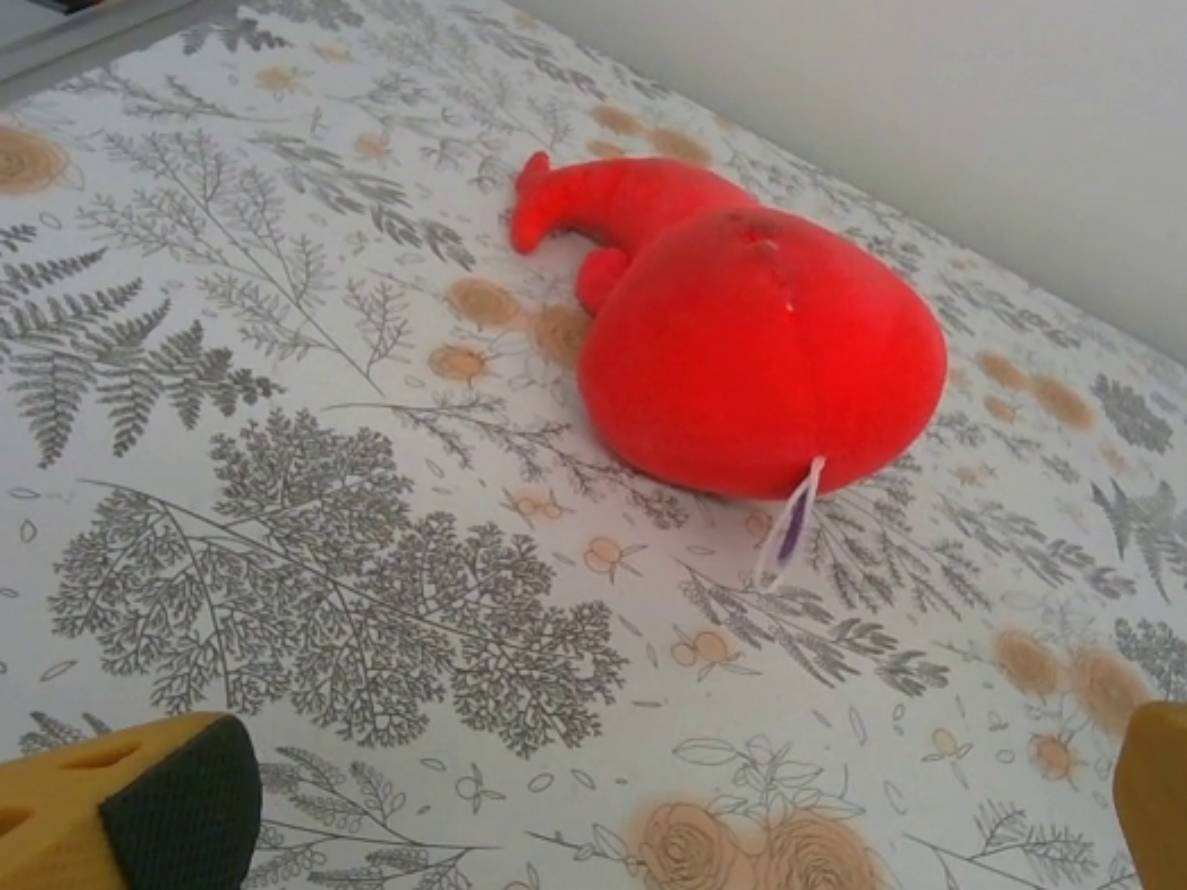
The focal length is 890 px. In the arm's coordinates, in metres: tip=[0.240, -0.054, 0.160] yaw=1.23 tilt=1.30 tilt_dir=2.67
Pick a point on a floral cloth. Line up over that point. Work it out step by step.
Floral cloth: at (279, 472)
Going straight down, the gripper lands: below the image
Offset right in the image ≈ -0.070 m
Offset up in the image ≈ 0.147 m
Image right, in the arm's axes = (cos(yaw), sin(yaw)) = (cos(1.23), sin(1.23)) = (0.334, 0.942)
Image up, in the arm's axes = (-sin(yaw), cos(yaw)) = (-0.942, 0.334)
Move = offset right × image right + offset up × image up = -0.070 × (0.334, 0.942) + 0.147 × (-0.942, 0.334) = (-0.162, -0.017) m
New position = tip + move = (0.240, -0.054) + (-0.162, -0.017) = (0.078, -0.071) m
Length of the move = √((-0.162)² + (-0.017)²) = 0.163 m
Lined up before the move (within 0.02 m)? 0.163 ≥ 0.02, so no
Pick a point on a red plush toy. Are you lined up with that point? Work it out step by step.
Red plush toy: at (762, 363)
Going straight down, the gripper lands: below the image
Offset right in the image ≈ 0.058 m
Offset up in the image ≈ 0.171 m
Image right, in the arm's axes = (cos(yaw), sin(yaw)) = (cos(1.23), sin(1.23)) = (0.334, 0.942)
Image up, in the arm's axes = (-sin(yaw), cos(yaw)) = (-0.942, 0.334)
Move = offset right × image right + offset up × image up = 0.058 × (0.334, 0.942) + 0.171 × (-0.942, 0.334) = (-0.142, 0.112) m
New position = tip + move = (0.240, -0.054) + (-0.142, 0.112) = (0.098, 0.058) m
Length of the move = √((-0.142)² + 0.112²) = 0.181 m
Lined up (within 0.02 m)? 0.181 ≥ 0.02, so no
